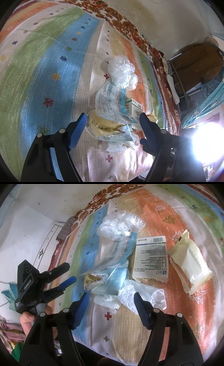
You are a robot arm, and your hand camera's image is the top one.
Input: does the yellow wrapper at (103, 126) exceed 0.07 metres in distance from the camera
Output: yes
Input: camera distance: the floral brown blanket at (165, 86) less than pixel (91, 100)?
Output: no
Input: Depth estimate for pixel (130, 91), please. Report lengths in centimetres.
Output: 33.3 centimetres
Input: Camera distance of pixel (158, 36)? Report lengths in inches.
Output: 32.6 inches
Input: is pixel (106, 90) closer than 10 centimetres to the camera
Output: no
